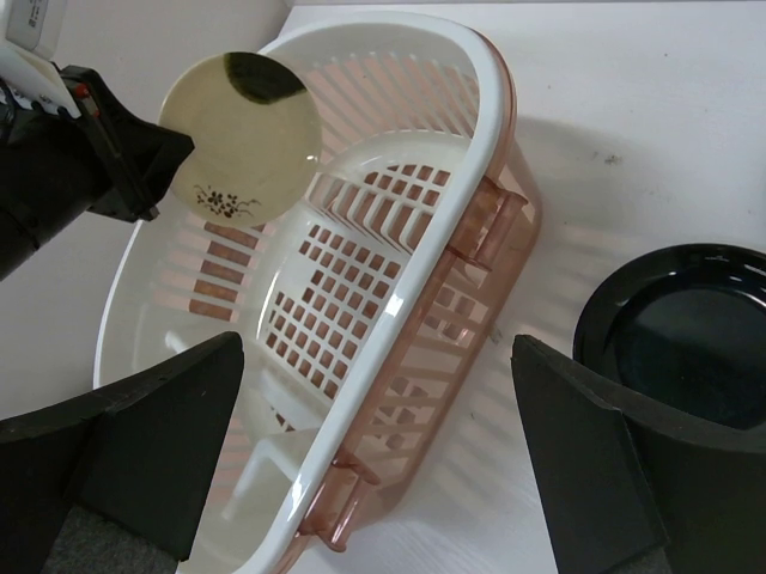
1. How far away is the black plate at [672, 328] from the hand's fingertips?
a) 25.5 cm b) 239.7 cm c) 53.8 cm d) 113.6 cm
a
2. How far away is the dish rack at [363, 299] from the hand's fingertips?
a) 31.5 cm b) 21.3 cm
a
